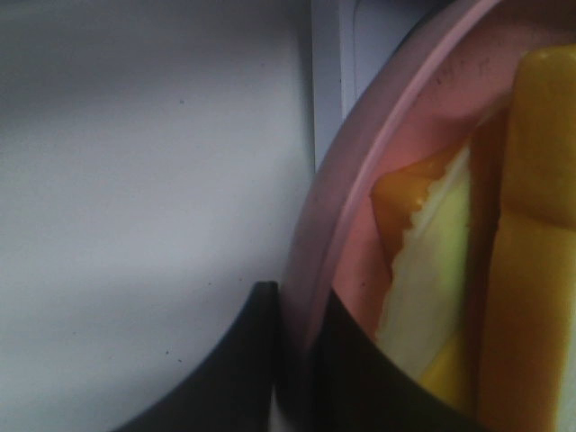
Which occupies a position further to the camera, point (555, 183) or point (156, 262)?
point (156, 262)

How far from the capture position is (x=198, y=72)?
0.23m

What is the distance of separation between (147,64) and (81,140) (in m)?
0.05

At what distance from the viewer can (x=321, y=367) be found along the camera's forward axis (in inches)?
3.26

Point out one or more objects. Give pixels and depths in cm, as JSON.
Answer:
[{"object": "sandwich", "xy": [432, 271], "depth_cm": 12.4}, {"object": "pink plate", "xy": [360, 180], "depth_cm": 8.4}]

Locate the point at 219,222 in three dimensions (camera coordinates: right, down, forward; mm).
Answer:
(-36, 12, 234)

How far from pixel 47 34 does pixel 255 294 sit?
6.59 inches

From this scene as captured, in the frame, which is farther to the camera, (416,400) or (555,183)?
(555,183)

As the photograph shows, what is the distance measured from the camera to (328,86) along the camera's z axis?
0.746 ft

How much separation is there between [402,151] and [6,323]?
17.4 cm

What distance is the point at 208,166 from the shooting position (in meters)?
0.23

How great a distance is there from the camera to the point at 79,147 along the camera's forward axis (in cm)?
20.6

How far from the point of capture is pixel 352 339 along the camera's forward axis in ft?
0.29

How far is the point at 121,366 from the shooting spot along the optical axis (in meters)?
0.21

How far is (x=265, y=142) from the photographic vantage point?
249mm

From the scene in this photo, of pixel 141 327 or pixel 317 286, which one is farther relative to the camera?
pixel 141 327

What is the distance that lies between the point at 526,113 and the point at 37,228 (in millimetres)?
191

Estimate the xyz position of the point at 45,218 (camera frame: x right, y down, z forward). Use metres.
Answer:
(-0.106, 0.008, 0.199)
